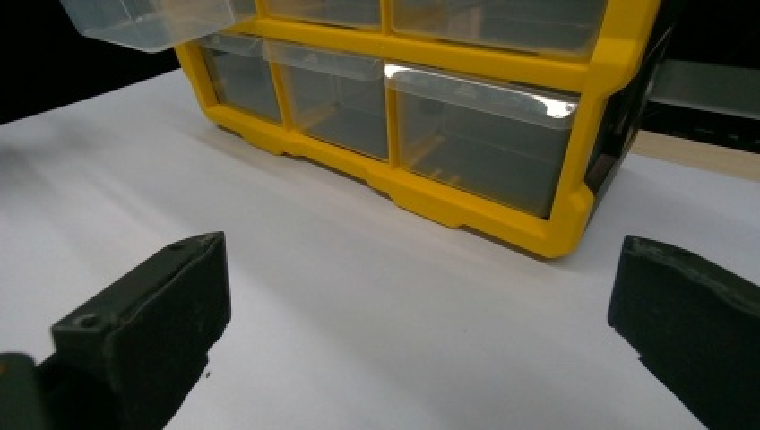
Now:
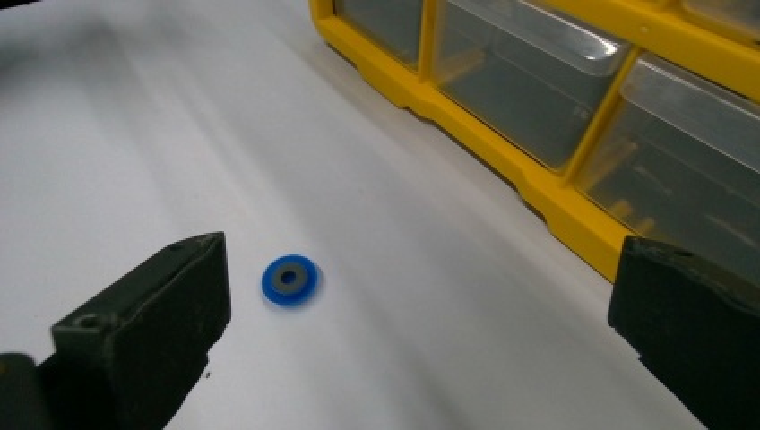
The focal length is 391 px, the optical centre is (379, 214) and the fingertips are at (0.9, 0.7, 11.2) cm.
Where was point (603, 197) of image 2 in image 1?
[423, 169]
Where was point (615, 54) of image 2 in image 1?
[376, 65]
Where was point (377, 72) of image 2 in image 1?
[256, 133]
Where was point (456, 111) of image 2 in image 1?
[315, 143]
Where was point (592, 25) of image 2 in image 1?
[359, 53]
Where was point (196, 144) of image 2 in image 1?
[105, 210]
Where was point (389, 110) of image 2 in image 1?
[271, 159]
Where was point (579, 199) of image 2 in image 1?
[407, 174]
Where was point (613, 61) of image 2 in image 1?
[378, 70]
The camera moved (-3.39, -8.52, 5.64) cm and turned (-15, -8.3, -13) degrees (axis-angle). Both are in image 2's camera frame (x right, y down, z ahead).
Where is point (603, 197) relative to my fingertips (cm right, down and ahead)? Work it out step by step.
Match in image 1: (423, 169)
Lens distortion: small
With the camera's turn undone = (423, 169) rotated by (15, 8.3, 13) degrees = (509, 76)
Disparity in y = 76 - 197 = -121 px
Pixels from centre = 76 - 214 = -138 px
Depth = (focal length · move down - pixels from centre · move ahead) / disparity = (391 · (-8.52) - (-138) · 5.64) / (-121) = (-3331.32 - (-778.32)) / (-121) = -2553 / (-121) = 21.1 cm
Right of the camera = (x - centre x) · depth / focal length = (603 - 379) · 21.1 / 391 = 12.1 cm
Down from the camera = (y - centre y) · depth / focal length = (197 - 214) · 21.1 / 391 = -0.9 cm
From the fingertips = (right, down, depth) - fingertips = (12.1, -0.9, 21.1) - (0.9, 0.7, 11.2) = (11.2, -1.6, 9.9) cm
Is that point where the fingertips would close? no
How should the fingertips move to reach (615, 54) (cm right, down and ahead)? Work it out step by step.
Match in image 1: (376, 65)
Lens distortion: small
With the camera's turn undone = (376, 65) rotated by (15, 8.3, 13) degrees = (489, -61)
Disparity in x = 489 - 615 = -126 px
Pixels from centre = 489 - 379 = 110 px
Depth = (focal length · move right - pixels from centre · move ahead) / disparity = (391 · (-3.39) - 110 · 5.64) / (-126) = (-1325.49 - 620.4) / (-126) = -1945.89 / (-126) = 15.4 cm
Right of the camera ≈ 9.4 cm
Down from the camera ≈ -6.4 cm
From the fingertips = (right, down, depth) - fingertips = (9.4, -6.4, 15.4) - (0.9, 0.7, 11.2) = (8.5, -7.1, 4.2) cm
Is that point where the fingertips would close? no
